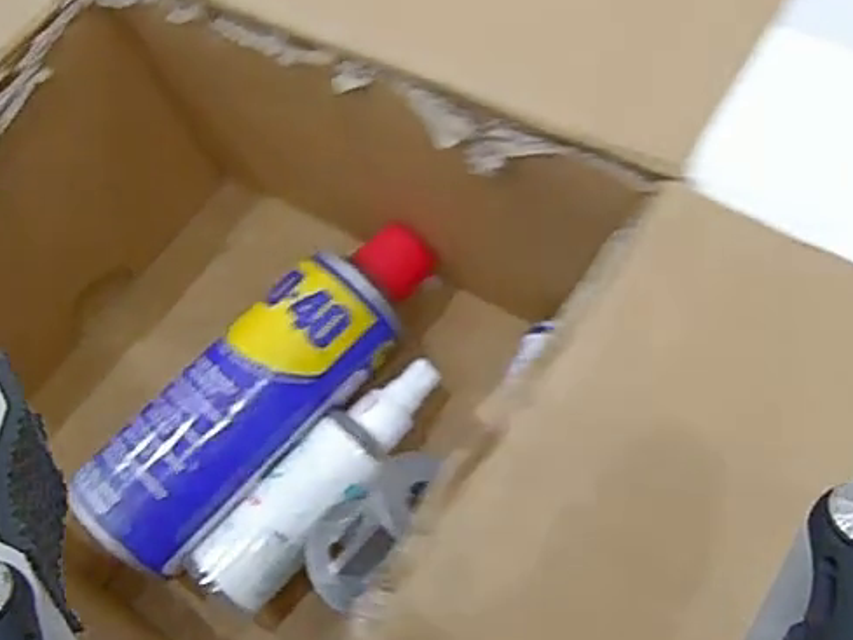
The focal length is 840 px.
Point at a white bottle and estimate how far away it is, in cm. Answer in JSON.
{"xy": [250, 553], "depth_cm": 37.5}
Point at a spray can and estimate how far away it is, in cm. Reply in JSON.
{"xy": [311, 342], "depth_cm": 39.5}
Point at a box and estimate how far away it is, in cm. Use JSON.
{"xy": [342, 30], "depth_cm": 32.6}
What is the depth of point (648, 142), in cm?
26.8
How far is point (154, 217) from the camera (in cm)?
47.2
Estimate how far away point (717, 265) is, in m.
0.247
